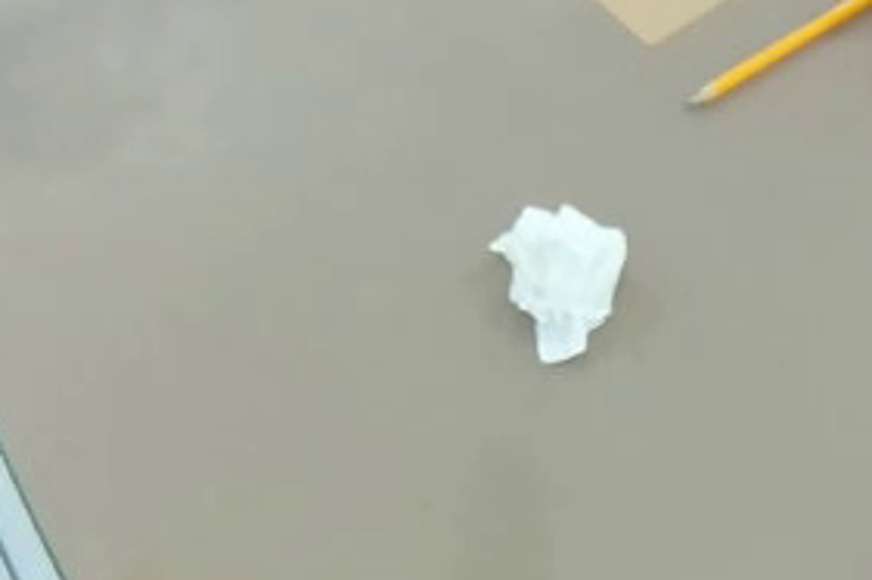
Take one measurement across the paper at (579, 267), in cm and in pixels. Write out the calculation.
Actual span ≈ 5.4 cm
Edge pixels: (514, 301), (625, 245)
Span in the image = √((625 - 514)² + (301 - 245)²) = 124 px
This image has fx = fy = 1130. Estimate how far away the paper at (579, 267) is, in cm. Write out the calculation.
Depth = focal length · actual span / span in the image = 1130 · 5.4 / 124 = 49.2 cm
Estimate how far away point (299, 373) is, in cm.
49.9
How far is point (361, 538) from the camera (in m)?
0.474
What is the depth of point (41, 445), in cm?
49.8
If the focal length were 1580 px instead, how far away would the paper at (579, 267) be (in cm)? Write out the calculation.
Depth = focal length · actual span / span in the image = 1580 · 5.4 / 124 = 68.8 cm
